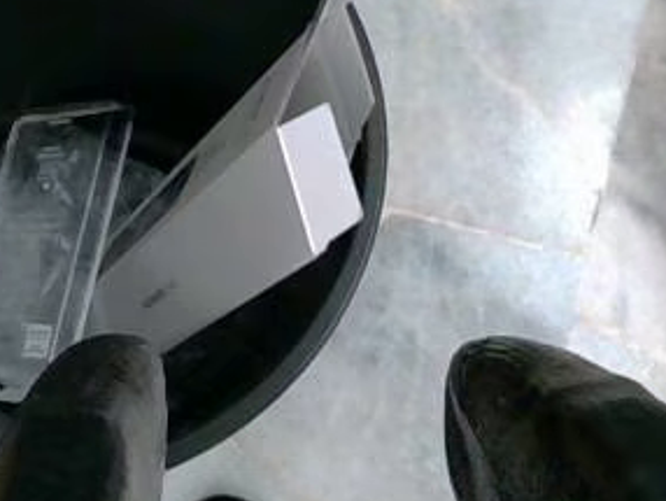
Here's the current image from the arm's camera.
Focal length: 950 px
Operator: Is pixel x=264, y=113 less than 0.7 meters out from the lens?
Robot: Yes
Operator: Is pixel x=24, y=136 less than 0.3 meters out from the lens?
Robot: No
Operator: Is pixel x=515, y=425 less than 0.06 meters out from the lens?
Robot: No
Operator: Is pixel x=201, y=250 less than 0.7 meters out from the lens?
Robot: Yes
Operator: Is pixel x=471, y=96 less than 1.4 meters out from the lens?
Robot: Yes
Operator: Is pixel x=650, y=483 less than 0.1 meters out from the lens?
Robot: Yes
